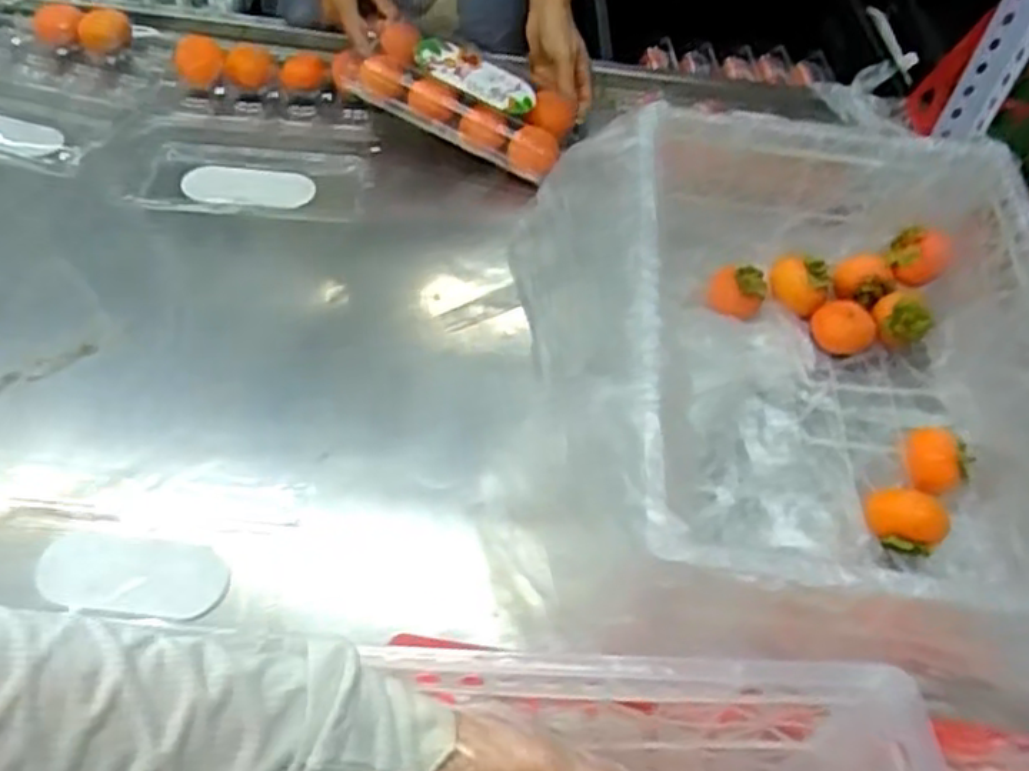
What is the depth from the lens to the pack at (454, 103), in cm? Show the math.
Edges: (338, 54), (557, 161)
Physical size across the view ~ 26.6 cm
Apparent size = sqrt((557 - 338)**2 + (161 - 54)**2) = 244 px
Focal length ~ 900 px
Distance = focal length * physical size / apparent size = 900 * 26.6 / 244 = 98.1 cm
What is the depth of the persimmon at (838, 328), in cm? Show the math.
Edges: (808, 328), (877, 328)
Physical size across the view ~ 6.3 cm
Apparent size = 877 - 808 = 69 px
Distance = focal length * physical size / apparent size = 900 * 6.3 / 69 = 82.2 cm
